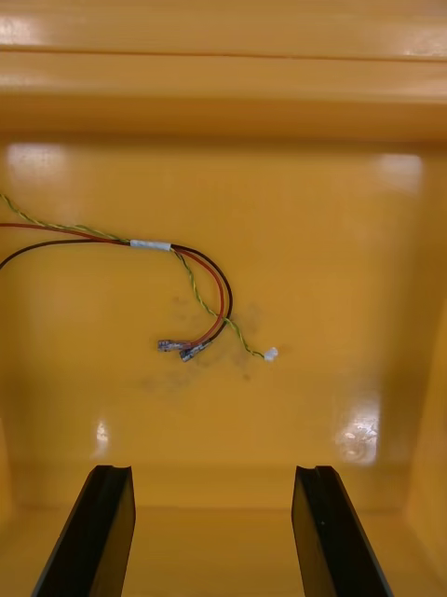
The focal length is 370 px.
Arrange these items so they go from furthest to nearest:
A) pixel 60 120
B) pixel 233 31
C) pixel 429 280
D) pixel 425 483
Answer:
pixel 425 483 → pixel 429 280 → pixel 60 120 → pixel 233 31

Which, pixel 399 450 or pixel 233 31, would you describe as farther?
pixel 399 450

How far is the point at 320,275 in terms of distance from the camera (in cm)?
23.1

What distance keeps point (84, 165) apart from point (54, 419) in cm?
17.2

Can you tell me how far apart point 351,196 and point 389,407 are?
0.489 feet

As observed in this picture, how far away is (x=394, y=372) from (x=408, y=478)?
91 mm

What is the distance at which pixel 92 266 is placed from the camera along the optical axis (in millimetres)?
227

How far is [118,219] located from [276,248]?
9.7 centimetres

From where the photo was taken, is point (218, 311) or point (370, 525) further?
point (370, 525)

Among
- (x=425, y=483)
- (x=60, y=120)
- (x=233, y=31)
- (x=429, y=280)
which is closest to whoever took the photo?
(x=233, y=31)

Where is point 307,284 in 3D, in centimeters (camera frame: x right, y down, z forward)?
(5.8, -0.9, 23.2)

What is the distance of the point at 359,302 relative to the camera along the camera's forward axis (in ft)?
0.775

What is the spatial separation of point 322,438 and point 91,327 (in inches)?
7.07

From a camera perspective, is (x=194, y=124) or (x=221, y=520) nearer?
(x=194, y=124)

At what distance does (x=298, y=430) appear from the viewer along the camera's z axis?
0.262 meters

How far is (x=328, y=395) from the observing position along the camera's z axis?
25.4 centimetres

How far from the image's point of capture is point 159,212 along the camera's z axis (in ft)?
0.718

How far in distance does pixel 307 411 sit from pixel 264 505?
8.6 cm

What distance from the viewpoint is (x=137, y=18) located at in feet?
0.450

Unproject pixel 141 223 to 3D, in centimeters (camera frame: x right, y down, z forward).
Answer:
(-4.5, -4.5, 22.0)

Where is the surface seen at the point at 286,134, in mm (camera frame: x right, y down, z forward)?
(39, -90, 202)

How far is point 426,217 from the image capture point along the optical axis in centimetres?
22.2

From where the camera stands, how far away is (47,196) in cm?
21.6
